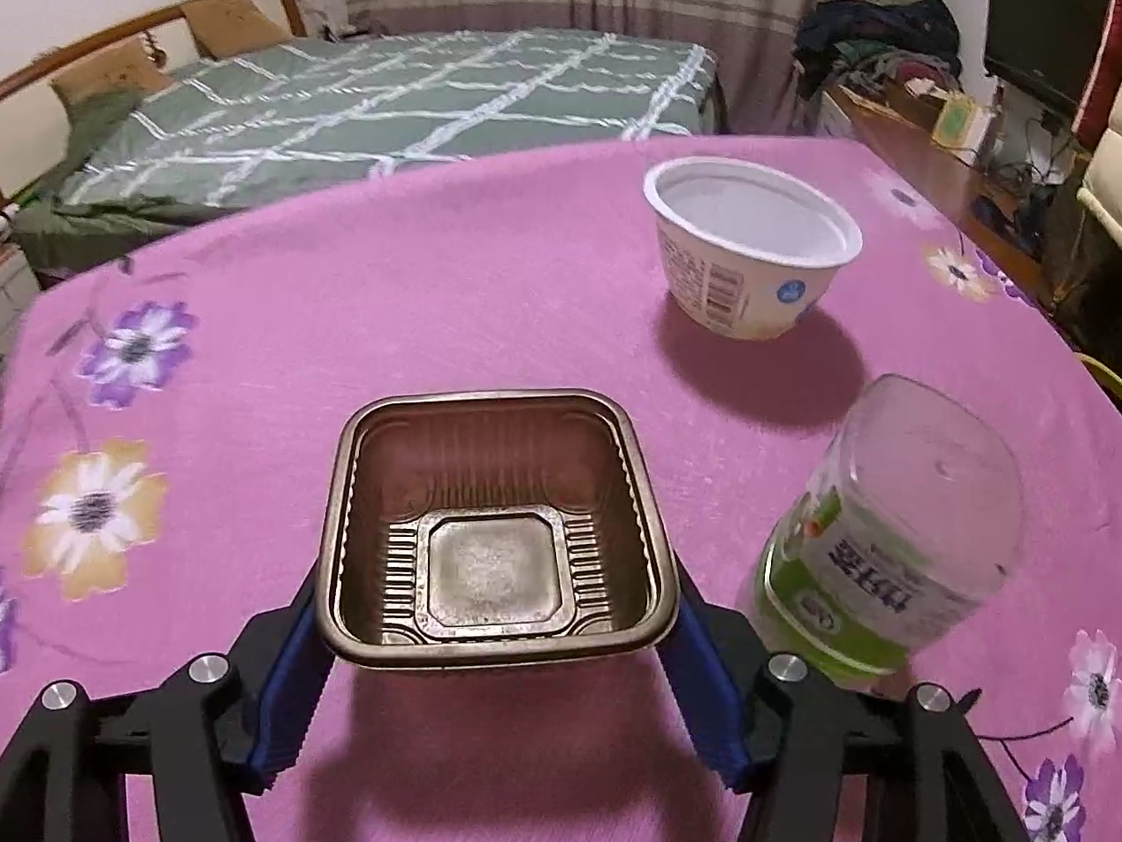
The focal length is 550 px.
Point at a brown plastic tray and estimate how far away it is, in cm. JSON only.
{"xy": [486, 504], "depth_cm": 13.0}
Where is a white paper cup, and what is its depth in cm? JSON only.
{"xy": [722, 217], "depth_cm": 20.3}
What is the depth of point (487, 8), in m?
2.344
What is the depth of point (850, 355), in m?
0.190
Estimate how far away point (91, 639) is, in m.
0.126
